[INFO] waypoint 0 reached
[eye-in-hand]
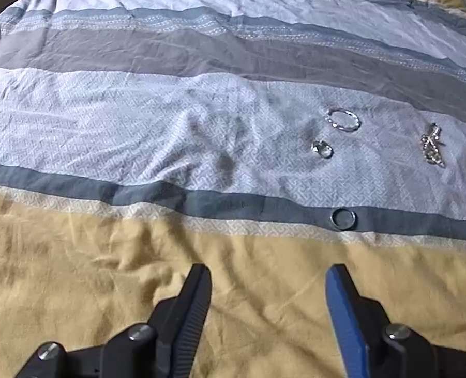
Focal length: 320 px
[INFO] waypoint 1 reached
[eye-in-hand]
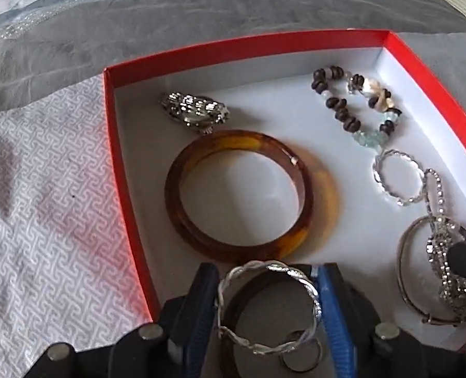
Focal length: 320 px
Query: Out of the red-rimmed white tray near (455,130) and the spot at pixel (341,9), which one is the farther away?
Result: spot at pixel (341,9)
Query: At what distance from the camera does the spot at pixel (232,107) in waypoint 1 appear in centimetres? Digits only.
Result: 19.3
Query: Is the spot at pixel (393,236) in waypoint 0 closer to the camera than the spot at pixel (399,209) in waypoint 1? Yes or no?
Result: no
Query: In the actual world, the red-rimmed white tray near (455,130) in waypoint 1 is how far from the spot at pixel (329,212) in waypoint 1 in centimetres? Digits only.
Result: 11.0
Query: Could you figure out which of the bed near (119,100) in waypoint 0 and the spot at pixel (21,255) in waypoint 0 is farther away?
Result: bed near (119,100) in waypoint 0
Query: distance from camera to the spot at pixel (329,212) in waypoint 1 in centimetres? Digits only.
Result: 16.4
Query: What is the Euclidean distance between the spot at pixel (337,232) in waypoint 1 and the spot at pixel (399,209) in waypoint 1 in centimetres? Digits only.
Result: 4.5
